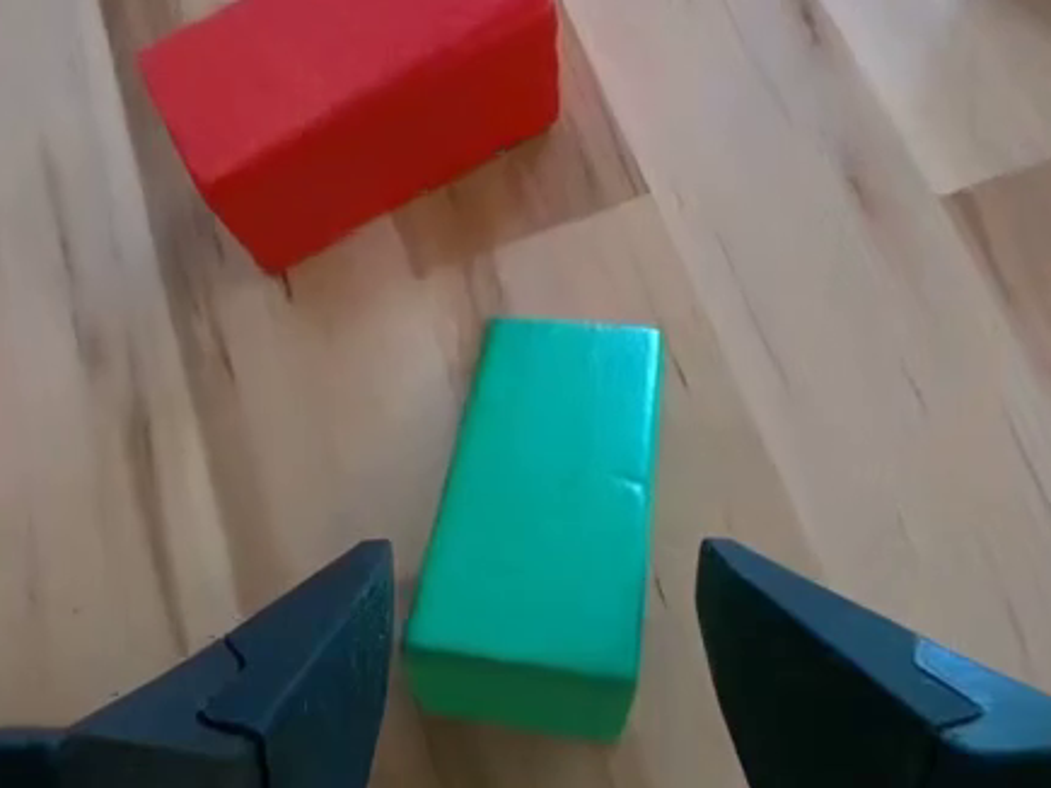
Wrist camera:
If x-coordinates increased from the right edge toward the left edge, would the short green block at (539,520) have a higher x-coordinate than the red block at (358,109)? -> no
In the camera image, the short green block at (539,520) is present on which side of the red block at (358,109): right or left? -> right
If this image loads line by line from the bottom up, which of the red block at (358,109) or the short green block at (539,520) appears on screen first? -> the short green block
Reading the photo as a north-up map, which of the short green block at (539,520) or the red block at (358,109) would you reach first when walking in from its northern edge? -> the red block
